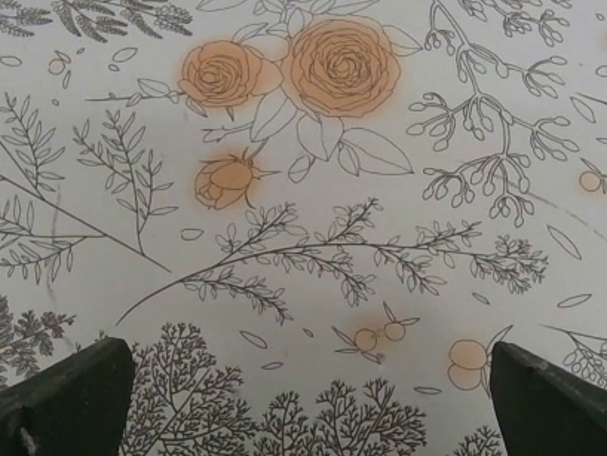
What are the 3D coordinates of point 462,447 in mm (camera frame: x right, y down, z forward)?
(45, 63, 160)

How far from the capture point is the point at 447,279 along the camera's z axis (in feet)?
0.581

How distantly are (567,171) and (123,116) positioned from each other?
14.7 centimetres

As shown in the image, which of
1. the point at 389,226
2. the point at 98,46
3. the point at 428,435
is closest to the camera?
the point at 428,435

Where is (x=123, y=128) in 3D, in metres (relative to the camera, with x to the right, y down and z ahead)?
(-0.060, -0.033, 0.197)

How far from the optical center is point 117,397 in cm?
13.1

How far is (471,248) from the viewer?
7.11 inches

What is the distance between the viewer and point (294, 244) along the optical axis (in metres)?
0.182

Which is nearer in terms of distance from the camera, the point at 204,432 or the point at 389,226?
the point at 204,432

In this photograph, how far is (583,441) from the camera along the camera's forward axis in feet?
0.302

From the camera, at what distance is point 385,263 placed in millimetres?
179

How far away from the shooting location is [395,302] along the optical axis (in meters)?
0.175

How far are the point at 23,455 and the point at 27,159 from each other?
0.131m

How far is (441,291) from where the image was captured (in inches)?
6.93

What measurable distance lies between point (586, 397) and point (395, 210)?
96mm

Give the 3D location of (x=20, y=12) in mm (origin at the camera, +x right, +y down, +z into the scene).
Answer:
(-101, -77, 213)

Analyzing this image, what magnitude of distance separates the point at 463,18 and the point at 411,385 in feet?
0.421

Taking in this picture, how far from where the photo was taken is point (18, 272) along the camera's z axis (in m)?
0.180

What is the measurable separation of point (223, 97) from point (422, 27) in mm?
73

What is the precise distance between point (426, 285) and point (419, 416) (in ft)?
0.128

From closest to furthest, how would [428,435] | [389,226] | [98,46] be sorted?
[428,435] → [389,226] → [98,46]

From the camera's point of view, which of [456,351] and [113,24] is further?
[113,24]

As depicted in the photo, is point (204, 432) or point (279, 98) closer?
point (204, 432)
